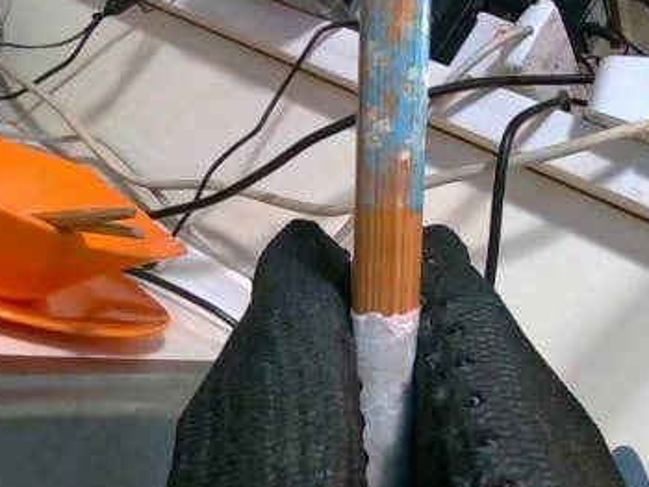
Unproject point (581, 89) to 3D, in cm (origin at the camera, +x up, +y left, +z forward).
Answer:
(10.7, -17.8, 51.4)

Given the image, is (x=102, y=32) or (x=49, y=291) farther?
(x=102, y=32)

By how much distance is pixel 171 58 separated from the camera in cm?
67.5

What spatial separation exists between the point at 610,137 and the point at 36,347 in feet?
1.05

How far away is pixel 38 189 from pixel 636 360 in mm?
372

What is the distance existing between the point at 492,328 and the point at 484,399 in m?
0.01

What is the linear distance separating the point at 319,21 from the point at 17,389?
37.0cm

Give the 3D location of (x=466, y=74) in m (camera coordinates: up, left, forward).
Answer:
(0.115, -0.096, 0.502)

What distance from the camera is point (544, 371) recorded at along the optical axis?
0.234ft

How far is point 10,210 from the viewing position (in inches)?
12.36

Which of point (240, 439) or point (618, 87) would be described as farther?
point (618, 87)

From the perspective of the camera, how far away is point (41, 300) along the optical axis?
0.38 meters

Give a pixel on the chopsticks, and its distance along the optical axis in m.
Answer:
(392, 37), 0.078 m

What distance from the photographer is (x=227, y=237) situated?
61.8cm

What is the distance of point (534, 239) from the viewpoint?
0.50 metres

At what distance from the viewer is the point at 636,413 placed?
1.486 feet

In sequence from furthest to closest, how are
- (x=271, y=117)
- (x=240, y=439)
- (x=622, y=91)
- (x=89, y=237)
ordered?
(x=271, y=117)
(x=622, y=91)
(x=89, y=237)
(x=240, y=439)

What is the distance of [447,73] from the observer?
20.28 inches
